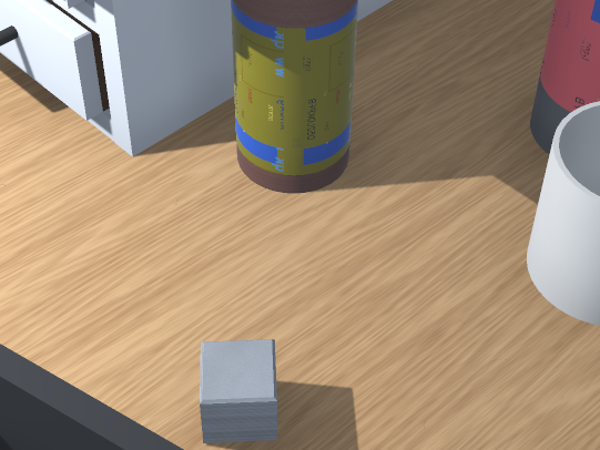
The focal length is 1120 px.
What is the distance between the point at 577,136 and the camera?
23.47 inches

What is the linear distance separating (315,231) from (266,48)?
0.114m

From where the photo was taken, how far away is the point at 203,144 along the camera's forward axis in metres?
0.689

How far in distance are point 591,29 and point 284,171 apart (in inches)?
7.48

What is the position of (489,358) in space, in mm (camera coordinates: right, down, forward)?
(98, 69, 580)

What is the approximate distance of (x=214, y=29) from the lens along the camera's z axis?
26.38 inches

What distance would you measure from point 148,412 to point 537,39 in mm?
387

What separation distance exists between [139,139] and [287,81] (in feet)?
0.399

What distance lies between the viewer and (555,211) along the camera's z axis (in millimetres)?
569

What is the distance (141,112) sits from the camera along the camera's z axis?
663 millimetres

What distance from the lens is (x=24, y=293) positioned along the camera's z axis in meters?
0.607

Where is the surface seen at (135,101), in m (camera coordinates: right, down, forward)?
(-0.096, -0.072, 0.654)

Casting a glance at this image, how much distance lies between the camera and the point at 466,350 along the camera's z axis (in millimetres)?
583

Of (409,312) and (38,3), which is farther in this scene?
(38,3)

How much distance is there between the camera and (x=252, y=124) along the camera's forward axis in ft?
2.077

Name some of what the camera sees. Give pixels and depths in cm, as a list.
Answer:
- cube (239, 390): 52.2 cm
- bottle (294, 32): 57.4 cm
